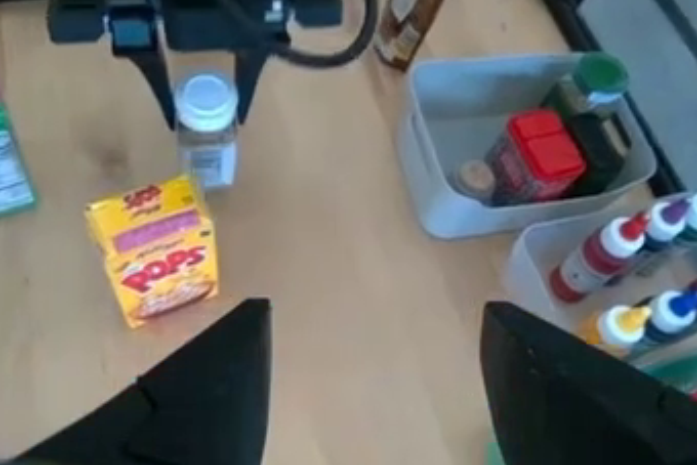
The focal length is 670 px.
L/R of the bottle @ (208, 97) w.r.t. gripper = Left
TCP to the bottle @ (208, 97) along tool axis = 36.1 cm
